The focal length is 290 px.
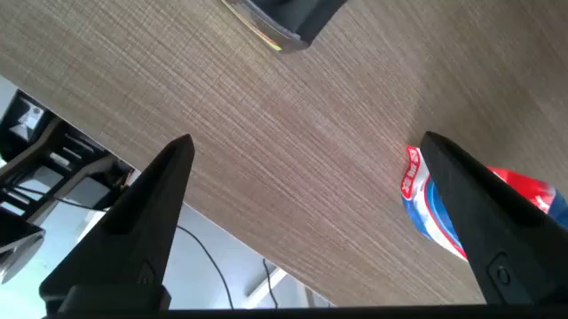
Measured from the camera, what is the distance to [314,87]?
0.22 metres

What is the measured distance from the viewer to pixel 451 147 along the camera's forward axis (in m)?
0.11

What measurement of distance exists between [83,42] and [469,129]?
0.30 metres

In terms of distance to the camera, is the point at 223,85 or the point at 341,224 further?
the point at 341,224

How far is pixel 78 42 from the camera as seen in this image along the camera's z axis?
0.20m

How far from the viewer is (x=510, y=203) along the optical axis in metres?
0.08

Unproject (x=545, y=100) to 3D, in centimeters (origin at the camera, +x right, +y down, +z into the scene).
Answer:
(21.6, -4.8, 24.0)

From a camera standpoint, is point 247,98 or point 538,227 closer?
point 538,227

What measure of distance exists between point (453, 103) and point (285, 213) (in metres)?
0.16

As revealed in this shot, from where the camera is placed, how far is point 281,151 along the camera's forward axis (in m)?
0.23

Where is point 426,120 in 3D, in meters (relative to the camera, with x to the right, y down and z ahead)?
(0.116, -0.032, 0.236)

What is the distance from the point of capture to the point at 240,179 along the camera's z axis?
0.781 ft

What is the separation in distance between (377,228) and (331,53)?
0.16 meters

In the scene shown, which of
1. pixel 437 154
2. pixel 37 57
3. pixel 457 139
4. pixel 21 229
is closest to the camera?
pixel 437 154

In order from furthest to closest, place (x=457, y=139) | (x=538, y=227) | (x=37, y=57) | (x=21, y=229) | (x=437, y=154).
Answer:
(x=21, y=229) → (x=457, y=139) → (x=37, y=57) → (x=437, y=154) → (x=538, y=227)

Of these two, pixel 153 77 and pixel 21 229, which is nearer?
pixel 153 77

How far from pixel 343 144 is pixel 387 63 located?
0.07 meters

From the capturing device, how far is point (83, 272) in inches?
2.57

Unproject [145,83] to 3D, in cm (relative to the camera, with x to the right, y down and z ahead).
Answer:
(-10.0, -5.4, 21.0)

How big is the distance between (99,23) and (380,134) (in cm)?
21.9

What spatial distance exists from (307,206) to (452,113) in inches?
5.53

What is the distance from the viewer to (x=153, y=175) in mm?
96

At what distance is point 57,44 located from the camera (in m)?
0.20
